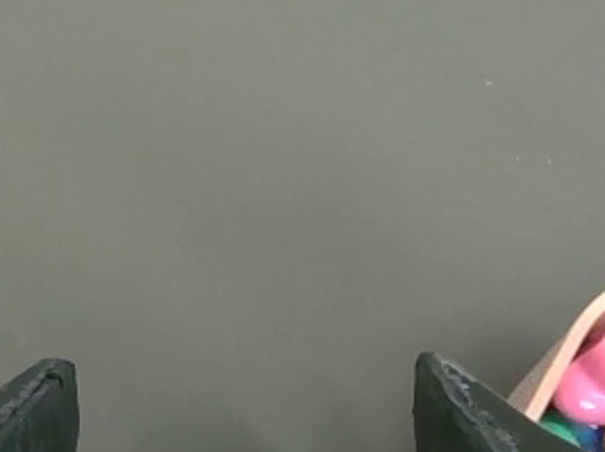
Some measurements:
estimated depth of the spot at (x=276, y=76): 24.2 cm.
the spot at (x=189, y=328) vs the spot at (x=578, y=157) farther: The spot at (x=578, y=157).
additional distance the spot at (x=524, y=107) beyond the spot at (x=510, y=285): 3.4 cm.
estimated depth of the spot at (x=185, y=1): 25.2 cm.
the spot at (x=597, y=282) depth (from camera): 22.4 cm.
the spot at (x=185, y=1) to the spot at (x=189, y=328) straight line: 10.3 cm.
